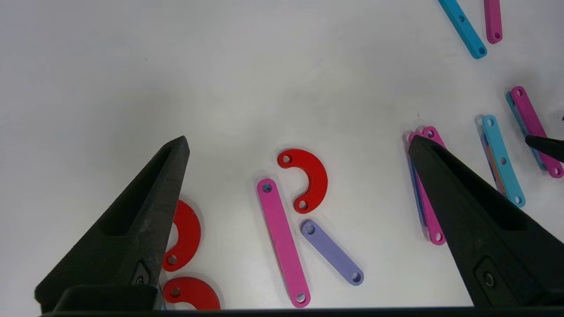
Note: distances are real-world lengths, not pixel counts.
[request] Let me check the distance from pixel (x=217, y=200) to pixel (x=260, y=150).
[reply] 6.6 centimetres
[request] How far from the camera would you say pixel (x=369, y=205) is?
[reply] 31.5 centimetres
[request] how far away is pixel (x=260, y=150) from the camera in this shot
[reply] 29.8 centimetres
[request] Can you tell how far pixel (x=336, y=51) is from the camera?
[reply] 33.3 centimetres
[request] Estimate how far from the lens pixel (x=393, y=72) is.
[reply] 34.5 centimetres
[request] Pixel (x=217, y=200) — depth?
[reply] 28.3 centimetres
